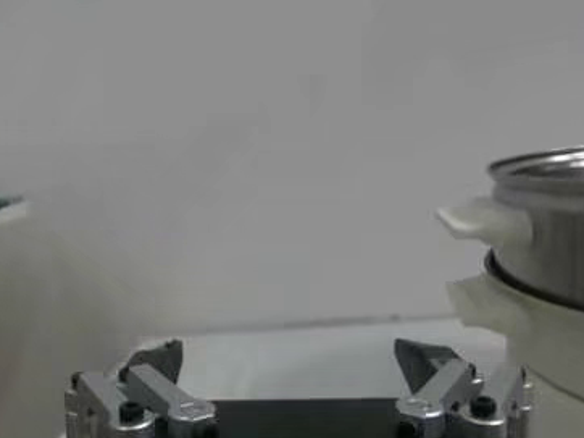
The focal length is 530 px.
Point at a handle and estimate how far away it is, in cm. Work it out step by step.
Location: (481, 219)
Endpoints: (441, 222), (529, 222)
Size in pixels = 529 - 441 = 88 px
Actual size ≈ 5.3 cm
Depth = focal length · actual size / size in pixels = 530 · 5.3 / 88 = 31.9 cm
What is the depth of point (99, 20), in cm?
69.0
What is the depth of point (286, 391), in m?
0.542
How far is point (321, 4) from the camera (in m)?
0.653
